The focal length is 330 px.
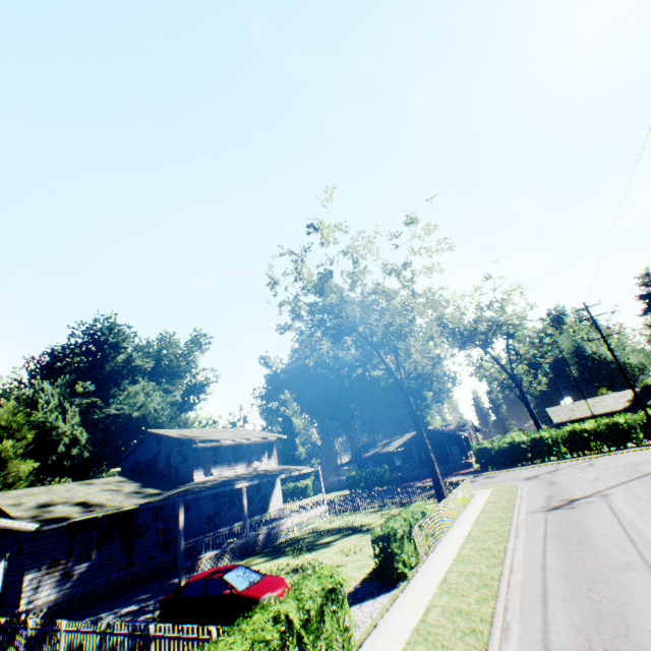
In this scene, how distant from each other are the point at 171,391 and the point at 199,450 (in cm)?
1828

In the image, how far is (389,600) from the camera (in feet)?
34.2

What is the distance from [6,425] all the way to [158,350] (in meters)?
21.0

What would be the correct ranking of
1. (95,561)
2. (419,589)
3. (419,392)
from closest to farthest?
(419,589) < (95,561) < (419,392)

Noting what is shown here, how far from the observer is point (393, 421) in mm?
78250

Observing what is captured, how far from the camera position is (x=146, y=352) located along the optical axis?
157ft

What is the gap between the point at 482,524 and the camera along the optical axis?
54.8ft

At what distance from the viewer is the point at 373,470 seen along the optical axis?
46250 millimetres

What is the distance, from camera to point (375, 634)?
8.67 m

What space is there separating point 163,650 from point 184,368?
4176 cm

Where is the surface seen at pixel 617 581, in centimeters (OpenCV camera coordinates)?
(799, 699, 890)

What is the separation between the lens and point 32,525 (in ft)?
36.2

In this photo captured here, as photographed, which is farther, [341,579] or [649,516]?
[649,516]

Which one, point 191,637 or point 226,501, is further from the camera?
point 226,501

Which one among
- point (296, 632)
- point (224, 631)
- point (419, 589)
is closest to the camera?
point (296, 632)

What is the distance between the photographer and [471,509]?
20.6m

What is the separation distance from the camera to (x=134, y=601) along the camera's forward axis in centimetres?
1667

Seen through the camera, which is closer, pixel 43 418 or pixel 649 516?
pixel 649 516

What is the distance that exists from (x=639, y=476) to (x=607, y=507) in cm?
763

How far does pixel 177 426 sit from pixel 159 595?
2631 centimetres

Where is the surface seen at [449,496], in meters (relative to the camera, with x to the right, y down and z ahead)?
(7.54, 10.46, 19.86)

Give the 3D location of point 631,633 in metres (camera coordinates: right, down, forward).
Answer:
(6.40, 6.45, 6.82)

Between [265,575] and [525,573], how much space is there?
9028 millimetres
